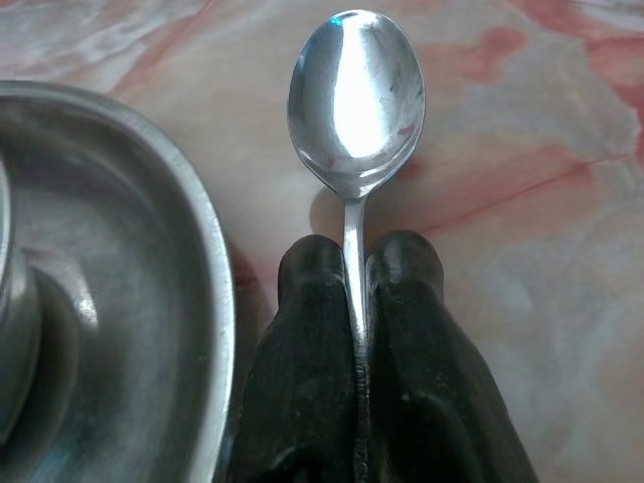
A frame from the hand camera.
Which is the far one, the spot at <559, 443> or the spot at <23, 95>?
spot at <23, 95>
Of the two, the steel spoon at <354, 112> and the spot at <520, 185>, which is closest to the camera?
steel spoon at <354, 112>
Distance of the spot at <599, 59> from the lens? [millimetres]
164
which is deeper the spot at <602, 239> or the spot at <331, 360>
spot at <602, 239>
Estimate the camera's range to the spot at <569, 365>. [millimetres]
104
